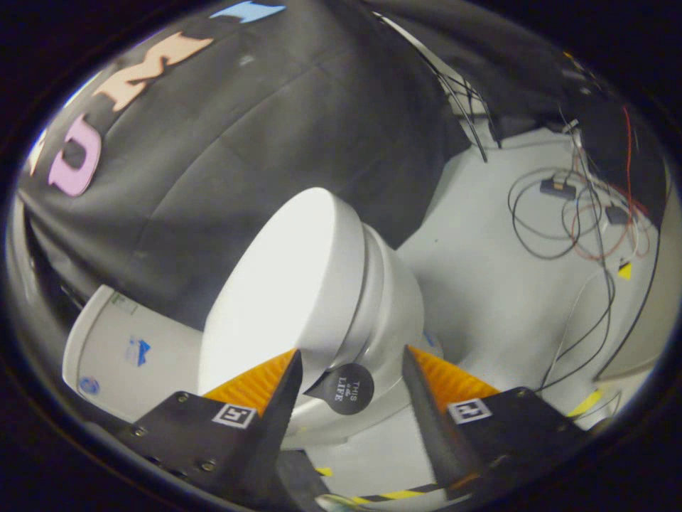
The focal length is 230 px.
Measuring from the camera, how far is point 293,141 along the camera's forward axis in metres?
0.548

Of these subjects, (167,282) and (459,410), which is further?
(167,282)

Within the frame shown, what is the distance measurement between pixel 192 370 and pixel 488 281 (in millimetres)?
705

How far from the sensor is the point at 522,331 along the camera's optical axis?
35.1 cm

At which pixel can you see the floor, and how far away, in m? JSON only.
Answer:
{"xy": [496, 284], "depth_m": 0.462}

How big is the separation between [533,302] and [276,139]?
768 millimetres

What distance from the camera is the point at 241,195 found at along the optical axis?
593mm

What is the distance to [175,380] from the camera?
294 mm

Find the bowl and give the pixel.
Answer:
[400,313]

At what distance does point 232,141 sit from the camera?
0.502 meters

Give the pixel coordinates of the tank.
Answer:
(126, 348)

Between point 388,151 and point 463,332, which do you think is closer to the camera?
point 463,332

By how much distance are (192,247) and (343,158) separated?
54.7 centimetres

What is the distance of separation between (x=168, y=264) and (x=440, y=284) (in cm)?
84.9

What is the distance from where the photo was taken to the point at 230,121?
46.6 centimetres

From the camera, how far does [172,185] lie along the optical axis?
19.86 inches

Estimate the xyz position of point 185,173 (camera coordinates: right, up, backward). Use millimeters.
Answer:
(-435, 267, -501)

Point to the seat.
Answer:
(369,284)

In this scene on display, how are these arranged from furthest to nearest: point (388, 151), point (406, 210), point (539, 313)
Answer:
1. point (406, 210)
2. point (388, 151)
3. point (539, 313)

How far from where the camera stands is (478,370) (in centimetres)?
37.0

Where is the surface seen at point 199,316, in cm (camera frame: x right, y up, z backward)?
(-55.3, -25.9, -76.1)

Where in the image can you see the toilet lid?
[275, 284]
